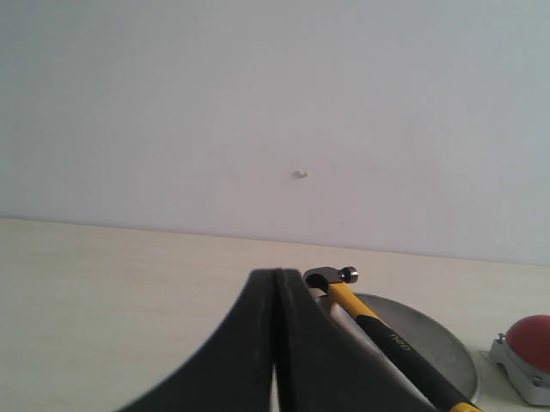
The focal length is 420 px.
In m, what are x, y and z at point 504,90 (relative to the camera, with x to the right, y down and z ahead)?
(0.360, -0.150, 0.665)

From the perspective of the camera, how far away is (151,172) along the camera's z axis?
648mm

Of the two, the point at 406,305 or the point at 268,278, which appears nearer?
the point at 268,278

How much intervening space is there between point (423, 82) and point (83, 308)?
21.81 inches

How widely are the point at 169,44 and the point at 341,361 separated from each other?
57.8 cm

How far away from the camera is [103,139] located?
621 mm

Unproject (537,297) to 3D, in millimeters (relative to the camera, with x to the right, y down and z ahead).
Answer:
(419, 175, 679)

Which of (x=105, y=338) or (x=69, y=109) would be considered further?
(x=69, y=109)

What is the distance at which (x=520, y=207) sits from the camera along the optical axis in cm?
74.8

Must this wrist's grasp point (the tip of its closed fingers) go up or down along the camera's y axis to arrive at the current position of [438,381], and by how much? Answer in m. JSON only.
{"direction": "down", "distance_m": 0.151}

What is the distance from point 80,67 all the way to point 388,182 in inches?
19.42

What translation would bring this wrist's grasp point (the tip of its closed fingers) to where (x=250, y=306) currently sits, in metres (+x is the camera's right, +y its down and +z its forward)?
(-0.007, -0.006, -0.027)

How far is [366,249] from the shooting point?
0.746m

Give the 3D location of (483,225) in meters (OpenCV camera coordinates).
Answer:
(0.370, 0.068, 0.753)

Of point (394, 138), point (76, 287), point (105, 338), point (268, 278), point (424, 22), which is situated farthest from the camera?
point (394, 138)

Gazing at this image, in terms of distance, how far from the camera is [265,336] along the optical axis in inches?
3.21

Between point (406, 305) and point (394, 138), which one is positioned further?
point (394, 138)

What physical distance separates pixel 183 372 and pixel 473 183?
0.742 meters

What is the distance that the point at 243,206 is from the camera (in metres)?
0.687

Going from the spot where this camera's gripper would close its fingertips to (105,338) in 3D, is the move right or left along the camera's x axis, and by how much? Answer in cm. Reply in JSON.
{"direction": "left", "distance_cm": 17.4}

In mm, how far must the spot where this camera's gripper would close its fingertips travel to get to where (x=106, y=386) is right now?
336

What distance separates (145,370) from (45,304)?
6.01 inches

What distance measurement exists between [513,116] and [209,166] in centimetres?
49.1

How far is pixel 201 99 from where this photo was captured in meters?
0.614

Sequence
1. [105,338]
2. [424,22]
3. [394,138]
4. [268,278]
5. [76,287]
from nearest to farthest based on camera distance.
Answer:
[268,278], [105,338], [76,287], [424,22], [394,138]

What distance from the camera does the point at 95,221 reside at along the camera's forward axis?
26.28 inches

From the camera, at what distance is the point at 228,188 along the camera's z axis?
0.673m
